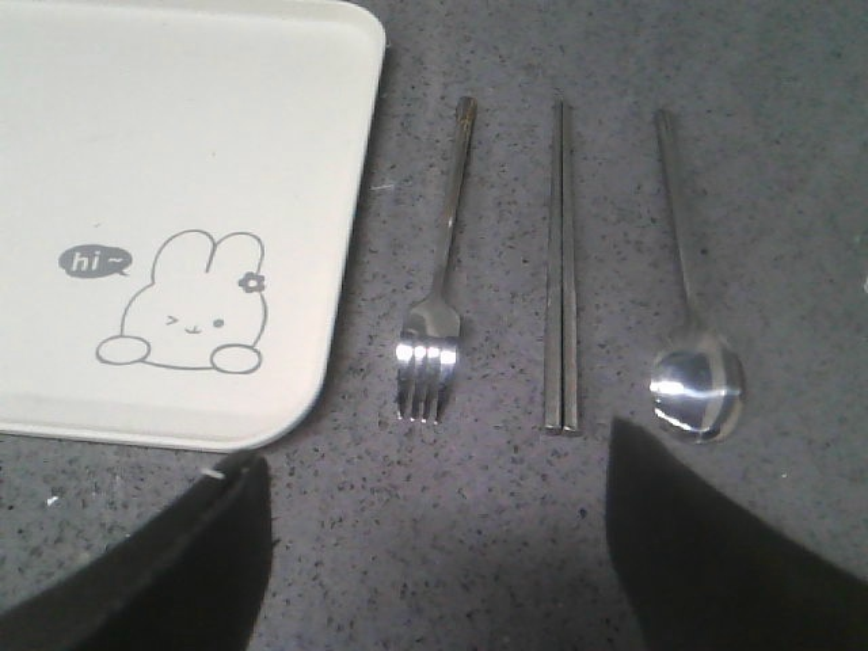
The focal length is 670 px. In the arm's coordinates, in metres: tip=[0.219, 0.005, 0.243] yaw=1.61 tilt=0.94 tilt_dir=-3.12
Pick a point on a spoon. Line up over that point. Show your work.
Spoon: at (697, 379)
Going straight down, the gripper lands at: (442, 622)
Offset right in the picture ≈ 0.107 m
Offset up in the picture ≈ 0.089 m
Picture right, in the arm's axes = (cos(yaw), sin(yaw)) = (cos(1.61), sin(1.61)) = (-0.039, 0.999)
Picture up, in the arm's axes = (-sin(yaw), cos(yaw)) = (-0.999, -0.039)
Move = offset right × picture right + offset up × picture up = 0.107 × (-0.039, 0.999) + 0.089 × (-0.999, -0.039) = (-0.093, 0.103) m
Goal = tip + move = (0.219, 0.005) + (-0.093, 0.103) = (0.126, 0.108) m
Length of the move = √((-0.093)² + 0.103²) = 0.139 m
Lined up before moving (within 0.02 m)? 0.139 ≥ 0.02, so no
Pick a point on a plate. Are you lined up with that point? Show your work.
Plate: at (185, 139)
Going straight down, the gripper lands at: (442, 622)
Offset right in the picture ≈ -0.124 m
Offset up in the picture ≈ 0.223 m
Picture right, in the arm's axes = (cos(yaw), sin(yaw)) = (cos(1.61), sin(1.61)) = (-0.039, 0.999)
Picture up, in the arm's axes = (-sin(yaw), cos(yaw)) = (-0.999, -0.039)
Move = offset right × picture right + offset up × picture up = -0.124 × (-0.039, 0.999) + 0.223 × (-0.999, -0.039) = (-0.218, -0.133) m
Goal = tip + move = (0.219, 0.005) + (-0.218, -0.133) = (0.001, -0.128) m
Length of the move = √((-0.218)² + (-0.133)²) = 0.255 m
Lined up (within 0.02 m)? 0.255 ≥ 0.02, so no
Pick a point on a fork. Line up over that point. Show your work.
Fork: at (426, 351)
Going straight down, the gripper lands at: (442, 622)
Offset right in the picture ≈ -0.004 m
Offset up in the picture ≈ 0.101 m
Picture right, in the arm's axes = (cos(yaw), sin(yaw)) = (cos(1.61), sin(1.61)) = (-0.039, 0.999)
Picture up, in the arm's axes = (-sin(yaw), cos(yaw)) = (-0.999, -0.039)
Move = offset right × picture right + offset up × picture up = -0.004 × (-0.039, 0.999) + 0.101 × (-0.999, -0.039) = (-0.101, -0.008) m
Goal = tip + move = (0.219, 0.005) + (-0.101, -0.008) = (0.118, -0.003) m
Length of the move = √((-0.101)² + (-0.008)²) = 0.101 m
Lined up before moving (within 0.02 m)? 0.101 ≥ 0.02, so no
